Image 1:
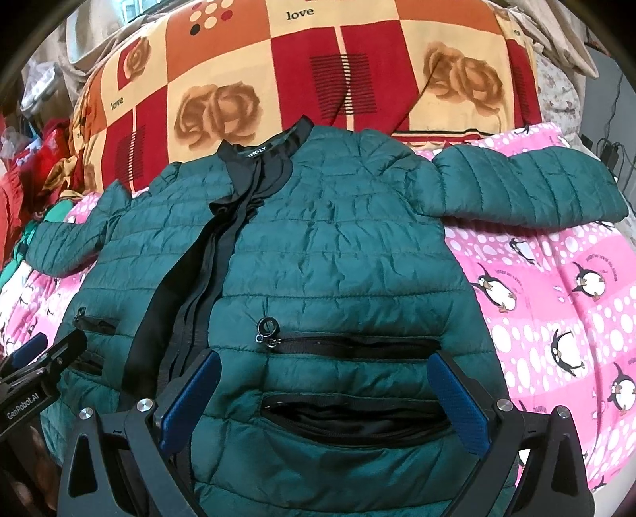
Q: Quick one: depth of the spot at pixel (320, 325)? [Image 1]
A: 0.159 metres
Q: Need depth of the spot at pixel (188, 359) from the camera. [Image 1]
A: 0.148 metres
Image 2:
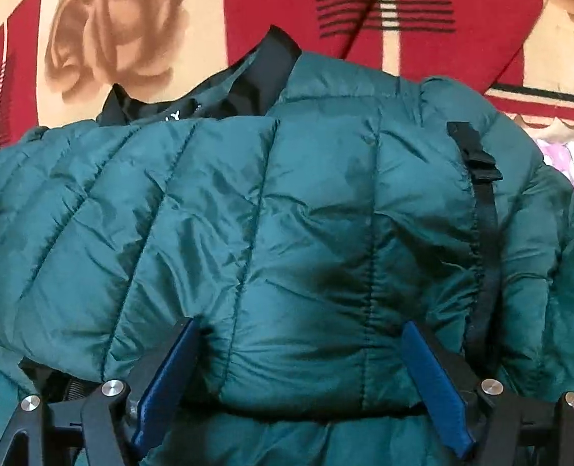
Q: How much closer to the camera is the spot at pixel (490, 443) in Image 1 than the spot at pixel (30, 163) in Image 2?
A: 0.120 metres
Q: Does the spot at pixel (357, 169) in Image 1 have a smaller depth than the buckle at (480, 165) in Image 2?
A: no
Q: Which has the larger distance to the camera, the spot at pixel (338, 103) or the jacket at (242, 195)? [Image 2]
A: the spot at pixel (338, 103)
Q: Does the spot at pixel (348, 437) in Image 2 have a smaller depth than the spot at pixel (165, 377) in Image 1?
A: yes
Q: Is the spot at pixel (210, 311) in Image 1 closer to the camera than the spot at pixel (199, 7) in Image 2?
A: yes
